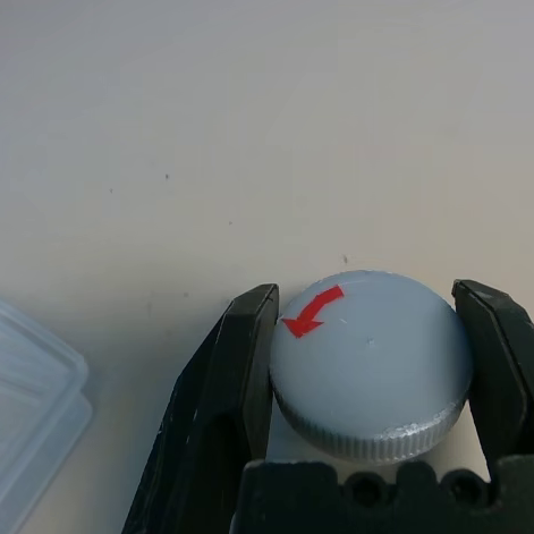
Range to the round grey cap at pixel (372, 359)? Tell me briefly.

Measured from the camera, the round grey cap at pixel (372, 359) is 10.7 cm away.

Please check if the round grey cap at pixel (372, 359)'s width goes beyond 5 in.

no

